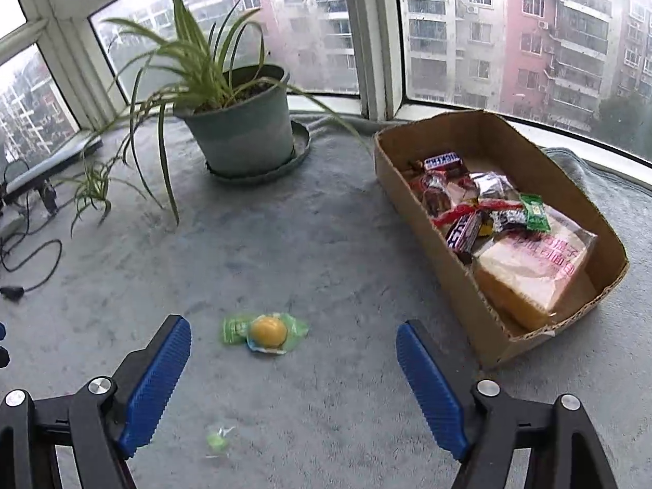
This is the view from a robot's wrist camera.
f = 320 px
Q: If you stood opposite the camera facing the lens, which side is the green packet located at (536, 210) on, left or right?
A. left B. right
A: A. left
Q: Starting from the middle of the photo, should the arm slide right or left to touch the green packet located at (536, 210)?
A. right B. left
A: A. right
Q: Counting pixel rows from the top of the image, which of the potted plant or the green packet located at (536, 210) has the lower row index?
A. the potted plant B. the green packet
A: A. the potted plant
